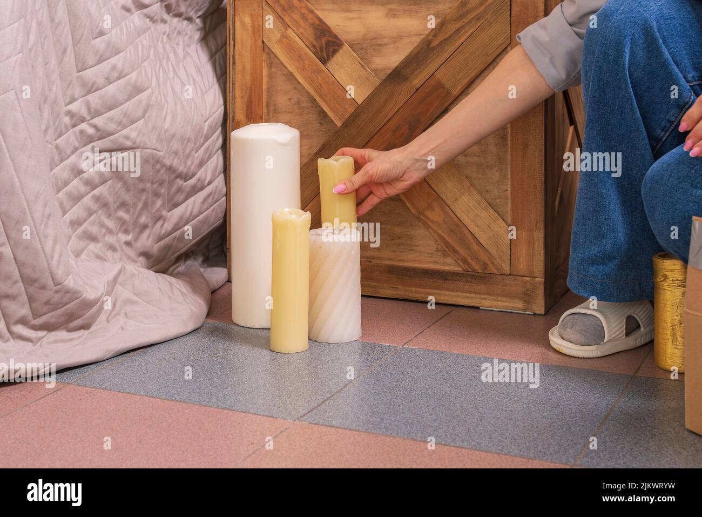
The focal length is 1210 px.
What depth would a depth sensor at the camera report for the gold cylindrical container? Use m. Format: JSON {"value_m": 1.38}
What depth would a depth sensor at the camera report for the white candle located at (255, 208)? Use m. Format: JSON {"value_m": 1.54}
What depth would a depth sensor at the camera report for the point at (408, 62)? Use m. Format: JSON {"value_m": 1.63}
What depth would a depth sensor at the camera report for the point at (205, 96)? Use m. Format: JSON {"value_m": 1.74}
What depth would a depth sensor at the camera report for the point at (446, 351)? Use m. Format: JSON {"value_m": 1.47}
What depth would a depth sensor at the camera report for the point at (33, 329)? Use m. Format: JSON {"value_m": 1.41}
